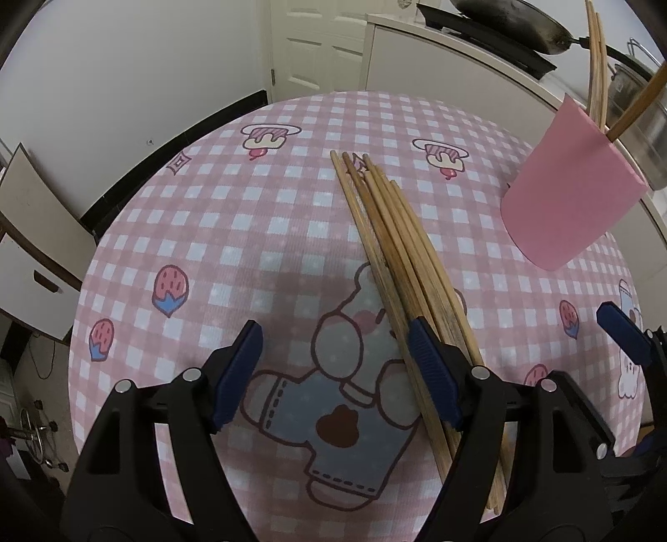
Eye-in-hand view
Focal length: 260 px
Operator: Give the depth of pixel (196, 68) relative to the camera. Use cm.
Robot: Somewhere near 91.4 centimetres.
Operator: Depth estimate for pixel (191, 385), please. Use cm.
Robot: Looks like 6.6 centimetres.
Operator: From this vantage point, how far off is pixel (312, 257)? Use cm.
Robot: About 14.3 centimetres.
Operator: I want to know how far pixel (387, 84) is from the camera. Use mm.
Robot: I'd say 429 millimetres.
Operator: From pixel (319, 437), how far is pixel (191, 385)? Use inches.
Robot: Roughly 2.6 inches in a straight line.
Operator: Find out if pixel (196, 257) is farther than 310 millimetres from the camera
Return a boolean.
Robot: false
